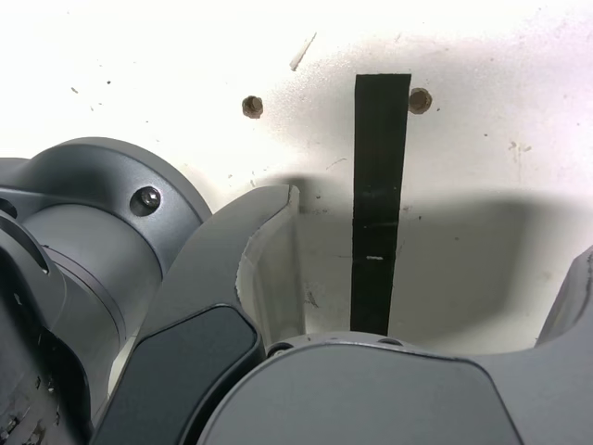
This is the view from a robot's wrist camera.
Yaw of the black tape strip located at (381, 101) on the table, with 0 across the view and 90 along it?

Roughly 87 deg

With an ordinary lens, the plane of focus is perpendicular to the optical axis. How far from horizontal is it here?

Roughly 30 deg

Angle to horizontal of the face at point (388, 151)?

Roughly 0 deg

